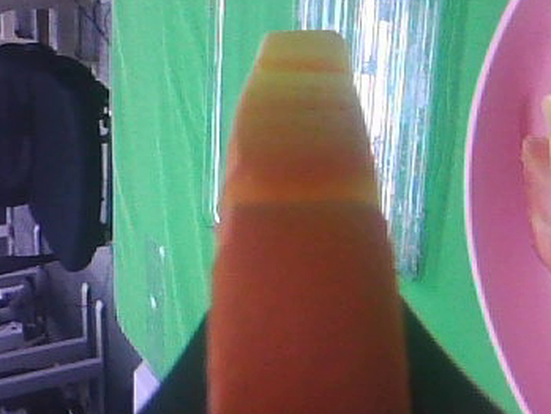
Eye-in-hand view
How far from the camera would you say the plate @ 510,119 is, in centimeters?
26.0

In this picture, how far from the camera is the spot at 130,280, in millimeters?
689

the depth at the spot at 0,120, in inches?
68.6

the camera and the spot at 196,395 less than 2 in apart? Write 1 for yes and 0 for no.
0

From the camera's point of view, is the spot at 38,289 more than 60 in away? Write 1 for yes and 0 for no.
1

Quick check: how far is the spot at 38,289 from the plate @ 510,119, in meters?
2.958

